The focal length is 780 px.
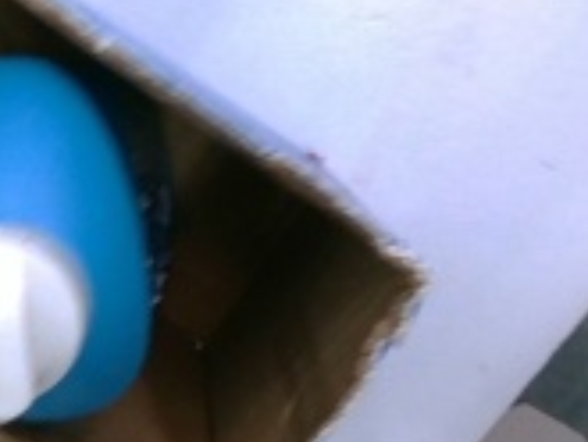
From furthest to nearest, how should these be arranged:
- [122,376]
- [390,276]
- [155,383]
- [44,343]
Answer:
1. [155,383]
2. [390,276]
3. [122,376]
4. [44,343]

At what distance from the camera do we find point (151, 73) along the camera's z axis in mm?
168

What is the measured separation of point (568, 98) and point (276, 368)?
185 millimetres

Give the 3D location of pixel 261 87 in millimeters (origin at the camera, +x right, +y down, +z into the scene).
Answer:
(-14, -55, 329)

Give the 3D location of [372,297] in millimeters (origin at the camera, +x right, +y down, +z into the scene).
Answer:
(20, 21, 207)

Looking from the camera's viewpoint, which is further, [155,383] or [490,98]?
[490,98]

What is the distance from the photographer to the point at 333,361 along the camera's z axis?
0.208 meters

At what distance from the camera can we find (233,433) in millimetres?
248

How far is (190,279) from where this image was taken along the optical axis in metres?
0.342

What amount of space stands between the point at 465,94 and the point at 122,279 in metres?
0.215

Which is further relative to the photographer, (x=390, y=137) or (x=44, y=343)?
(x=390, y=137)

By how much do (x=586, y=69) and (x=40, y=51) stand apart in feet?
0.741

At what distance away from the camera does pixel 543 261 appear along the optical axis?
1.182 ft

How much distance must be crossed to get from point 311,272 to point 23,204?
133 millimetres

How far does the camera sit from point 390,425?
36.8 centimetres

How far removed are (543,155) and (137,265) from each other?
0.753ft

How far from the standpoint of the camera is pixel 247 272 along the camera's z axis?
34.3 cm

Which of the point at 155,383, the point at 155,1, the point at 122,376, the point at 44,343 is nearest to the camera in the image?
the point at 44,343

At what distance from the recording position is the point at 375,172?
0.342m

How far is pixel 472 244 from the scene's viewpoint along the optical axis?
13.96 inches

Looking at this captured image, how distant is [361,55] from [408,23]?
0.022 metres

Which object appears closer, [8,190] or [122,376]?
[8,190]

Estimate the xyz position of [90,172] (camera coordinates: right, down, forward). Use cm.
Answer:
(-4.4, -1.0, 16.6)
